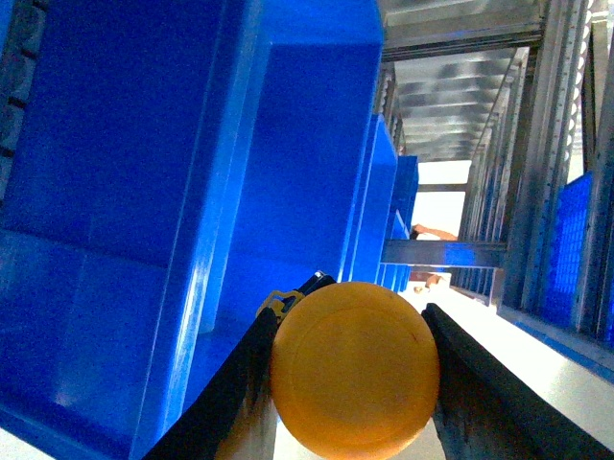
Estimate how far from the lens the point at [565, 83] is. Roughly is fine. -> 119 cm
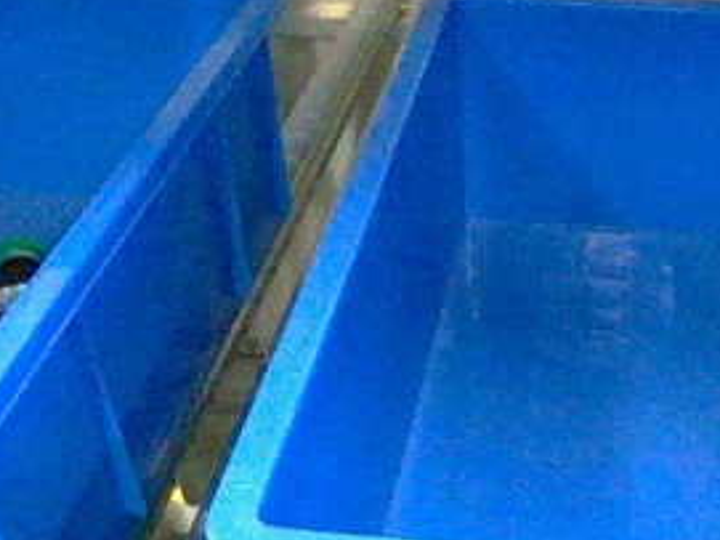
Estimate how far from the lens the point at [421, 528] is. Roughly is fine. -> 56 cm
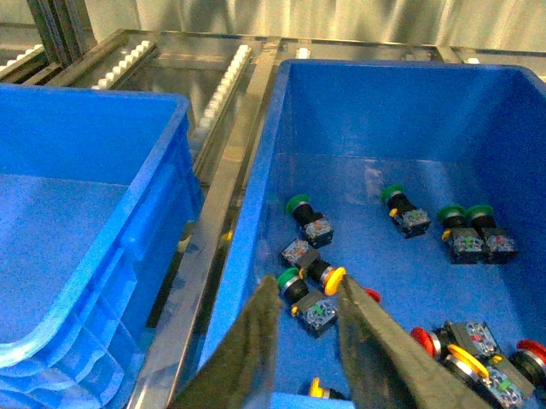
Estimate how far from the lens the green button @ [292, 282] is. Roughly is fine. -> 39 cm
